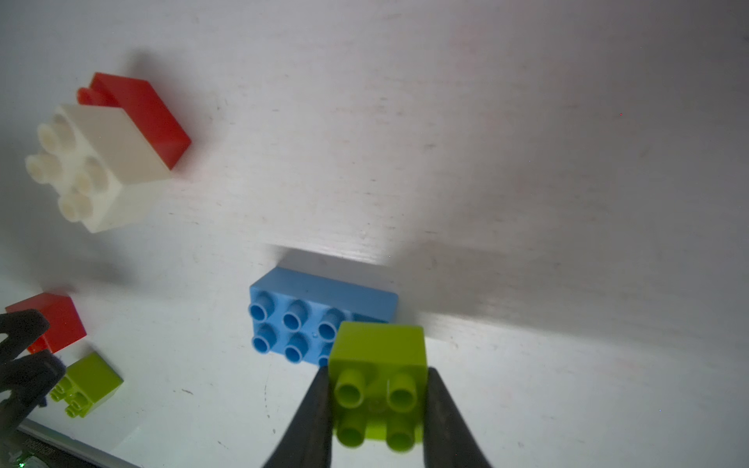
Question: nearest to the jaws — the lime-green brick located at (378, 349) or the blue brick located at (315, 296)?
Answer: the lime-green brick

